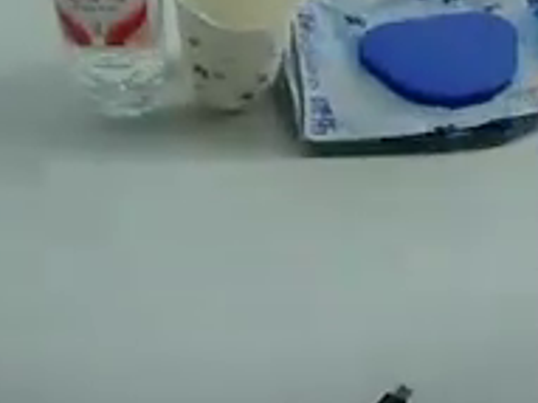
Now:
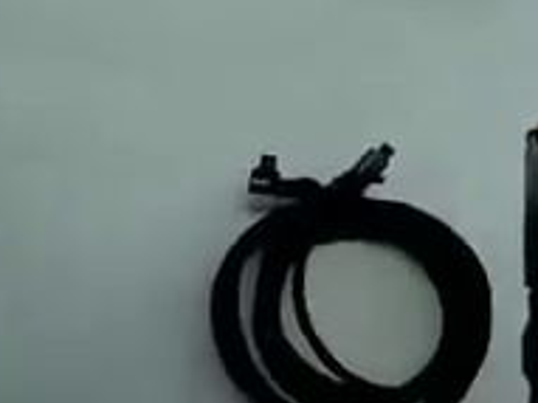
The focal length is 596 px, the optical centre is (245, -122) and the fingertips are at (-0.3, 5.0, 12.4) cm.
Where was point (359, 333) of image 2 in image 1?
out of view
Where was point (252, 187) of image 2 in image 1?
out of view
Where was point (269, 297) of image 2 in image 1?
out of view
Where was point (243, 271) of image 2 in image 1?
out of view
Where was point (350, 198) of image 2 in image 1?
out of view
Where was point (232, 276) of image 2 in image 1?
out of view
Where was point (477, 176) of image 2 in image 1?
[500, 386]
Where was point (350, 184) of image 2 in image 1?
out of view
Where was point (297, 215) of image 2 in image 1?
out of view
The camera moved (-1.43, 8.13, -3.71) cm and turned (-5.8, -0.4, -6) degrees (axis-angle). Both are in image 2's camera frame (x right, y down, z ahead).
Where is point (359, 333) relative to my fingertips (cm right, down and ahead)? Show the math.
Match in image 1: out of view, so can't triangulate
Depth by eye ≈ 17.1 cm
Right of the camera ≈ 4.3 cm
Down from the camera ≈ 17.0 cm
Offset = (right, down, depth) - fingertips = (4.3, 17.0, 17.1) - (-0.3, 5.0, 12.4) = (4.6, 12.0, 4.7) cm
Would closing now pinch that exact spot? no
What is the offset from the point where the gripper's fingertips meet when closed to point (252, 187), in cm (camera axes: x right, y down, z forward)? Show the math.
Match in image 1: out of view, so can't triangulate
Depth by eye ≈ 21.0 cm
Right of the camera ≈ 0.3 cm
Down from the camera ≈ 12.0 cm
Offset = (right, down, depth) - fingertips = (0.3, 12.0, 21.0) - (-0.3, 5.0, 12.4) = (0.6, 7.0, 8.6) cm
Would closing now pinch that exact spot? no
